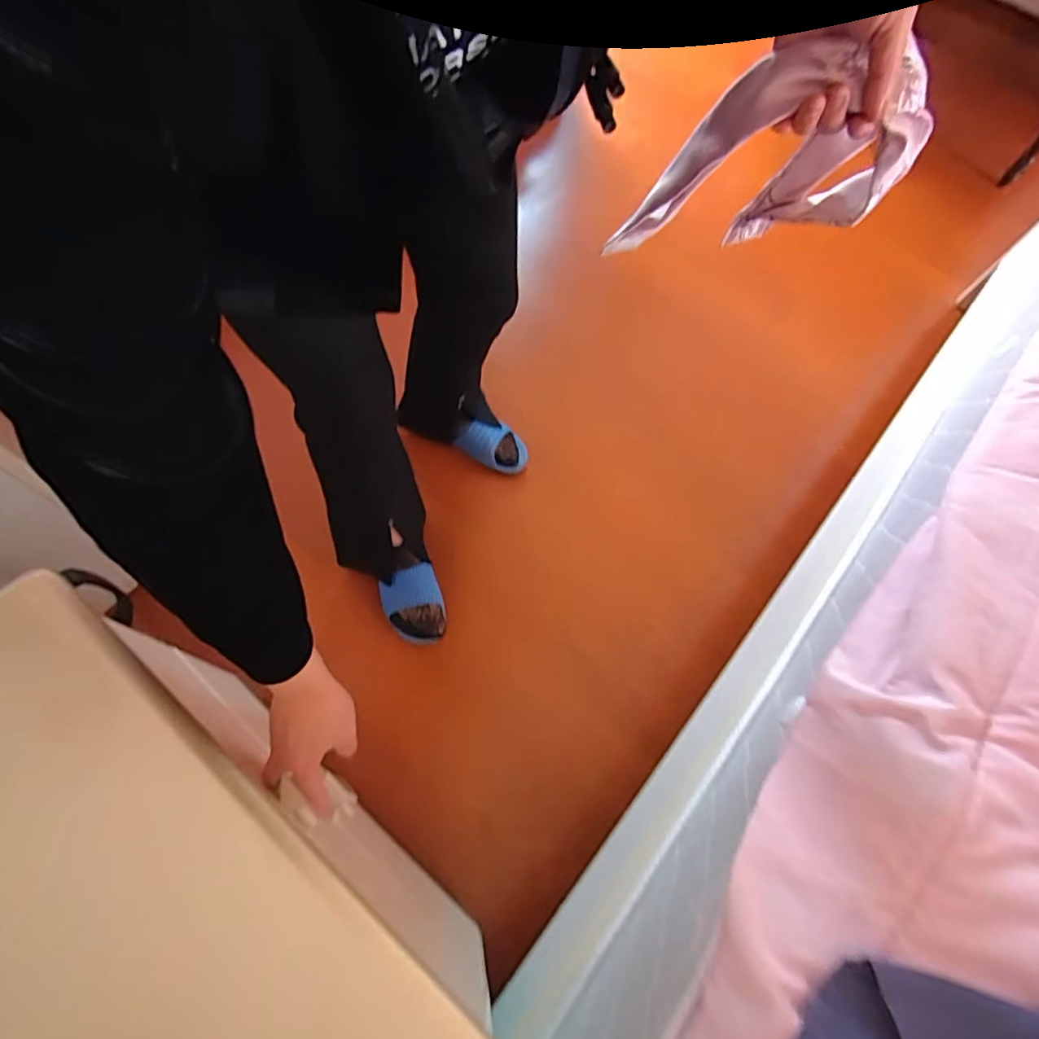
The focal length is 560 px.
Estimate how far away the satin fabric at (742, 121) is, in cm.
46.2
